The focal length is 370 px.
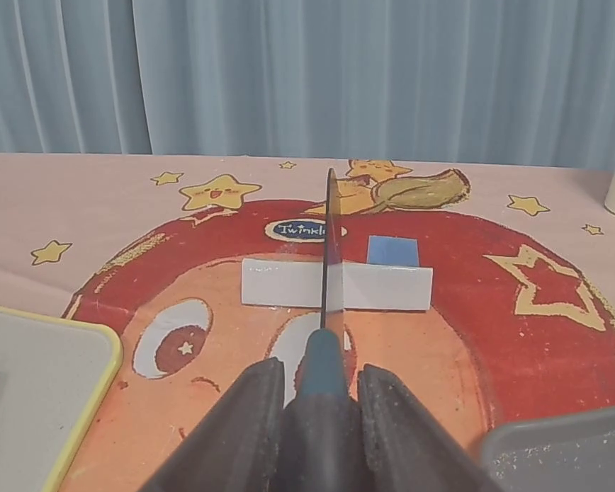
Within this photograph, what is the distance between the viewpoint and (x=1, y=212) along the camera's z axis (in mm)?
342

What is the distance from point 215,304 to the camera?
235mm

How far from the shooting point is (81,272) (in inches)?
10.29

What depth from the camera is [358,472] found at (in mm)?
74

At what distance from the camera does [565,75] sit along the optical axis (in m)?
0.735

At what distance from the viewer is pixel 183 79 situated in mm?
877

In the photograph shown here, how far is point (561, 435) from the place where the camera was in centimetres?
13.5

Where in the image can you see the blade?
(329, 246)

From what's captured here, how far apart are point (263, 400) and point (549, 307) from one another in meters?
0.211

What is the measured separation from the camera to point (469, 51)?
733 millimetres

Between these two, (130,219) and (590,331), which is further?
(130,219)

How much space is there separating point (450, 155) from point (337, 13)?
458mm

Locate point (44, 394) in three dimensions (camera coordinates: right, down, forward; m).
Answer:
(-0.138, 0.083, 0.169)

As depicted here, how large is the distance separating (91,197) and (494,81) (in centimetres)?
87.5

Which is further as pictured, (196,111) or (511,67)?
(196,111)

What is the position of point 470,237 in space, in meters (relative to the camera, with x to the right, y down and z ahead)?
(0.131, -0.004, 0.284)

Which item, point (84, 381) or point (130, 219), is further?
point (130, 219)

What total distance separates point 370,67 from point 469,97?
0.255 m
